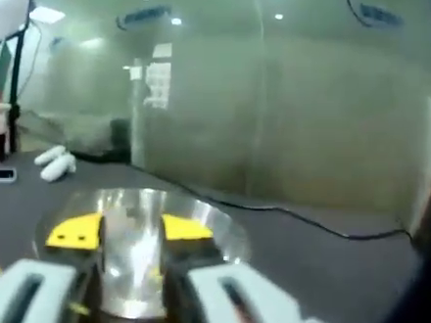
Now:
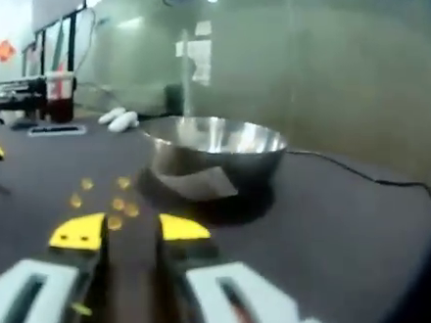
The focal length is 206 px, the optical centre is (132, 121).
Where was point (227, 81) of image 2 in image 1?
[183, 121]
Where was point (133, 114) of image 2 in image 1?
[70, 157]
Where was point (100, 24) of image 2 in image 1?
[54, 44]
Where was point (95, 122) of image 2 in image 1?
[31, 163]
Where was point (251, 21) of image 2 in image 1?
[216, 51]
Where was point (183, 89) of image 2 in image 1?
[131, 124]
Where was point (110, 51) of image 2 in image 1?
[59, 75]
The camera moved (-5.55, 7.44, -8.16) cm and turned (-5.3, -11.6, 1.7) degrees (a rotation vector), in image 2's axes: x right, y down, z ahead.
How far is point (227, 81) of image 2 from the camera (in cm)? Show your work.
In image 1: (183, 121)
Lens distortion: too large to triangulate
Depth ≈ 62.9 cm
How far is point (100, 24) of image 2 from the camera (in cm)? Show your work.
In image 1: (54, 44)
Lens distortion: too large to triangulate
Depth ≈ 120.8 cm
